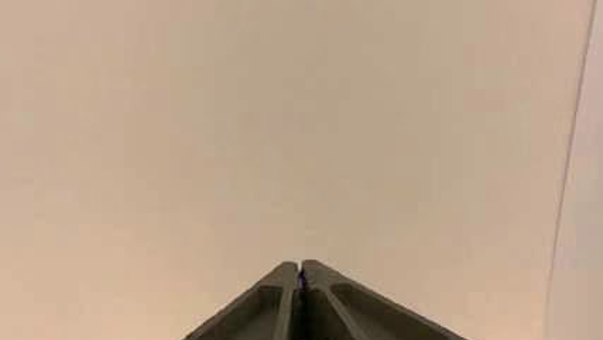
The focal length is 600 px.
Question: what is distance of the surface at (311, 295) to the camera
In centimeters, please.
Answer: 12.3 cm.

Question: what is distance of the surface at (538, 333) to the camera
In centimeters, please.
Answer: 68.2 cm.

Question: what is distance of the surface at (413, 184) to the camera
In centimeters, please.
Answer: 61.4 cm.

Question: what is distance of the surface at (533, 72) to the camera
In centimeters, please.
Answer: 58.3 cm.

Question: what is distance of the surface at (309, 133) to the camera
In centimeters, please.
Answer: 59.1 cm.

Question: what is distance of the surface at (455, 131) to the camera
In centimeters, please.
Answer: 59.8 cm.

